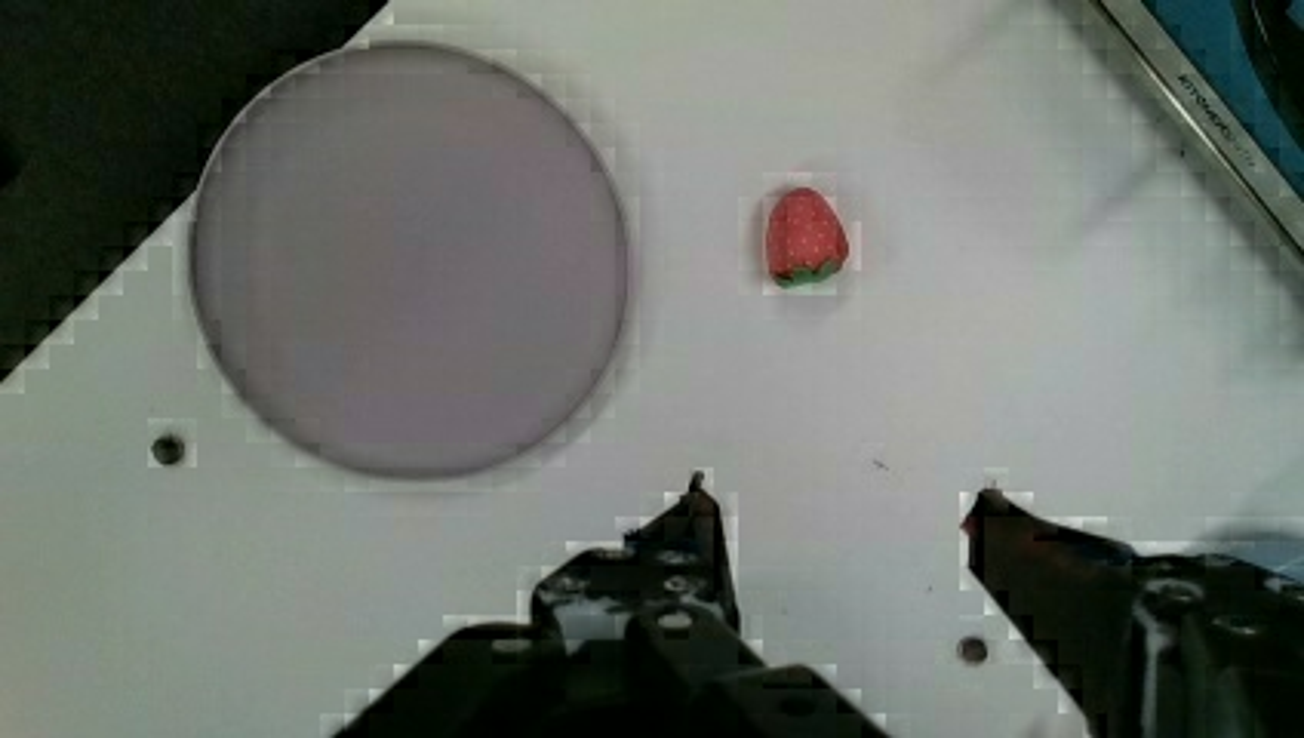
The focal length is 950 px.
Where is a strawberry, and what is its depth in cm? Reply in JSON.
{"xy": [804, 235], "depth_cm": 50.3}
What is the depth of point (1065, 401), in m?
0.515
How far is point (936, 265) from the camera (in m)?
0.514
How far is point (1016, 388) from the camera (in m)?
0.514
